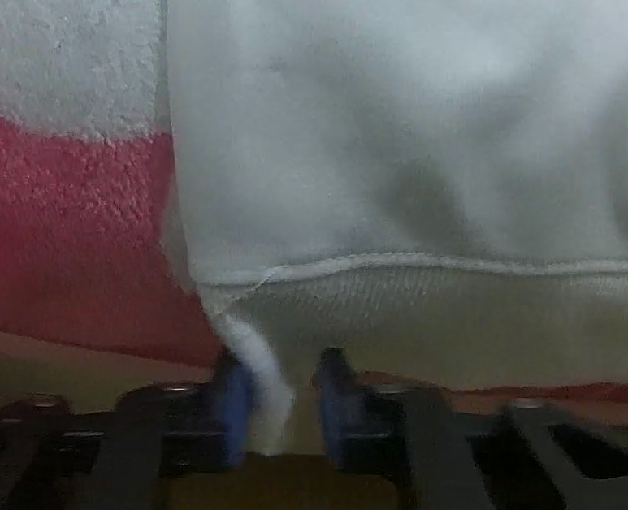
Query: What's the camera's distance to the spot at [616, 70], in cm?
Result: I'd estimate 13.0 centimeters.
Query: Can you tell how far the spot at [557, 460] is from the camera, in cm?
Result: The spot at [557, 460] sits about 7.7 centimeters away.
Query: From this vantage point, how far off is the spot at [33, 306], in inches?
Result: Looks like 5.2 inches.
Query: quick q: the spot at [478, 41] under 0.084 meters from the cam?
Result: No
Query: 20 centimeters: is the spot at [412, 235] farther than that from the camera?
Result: No
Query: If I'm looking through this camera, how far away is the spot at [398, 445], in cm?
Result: It's 9.2 centimeters away.
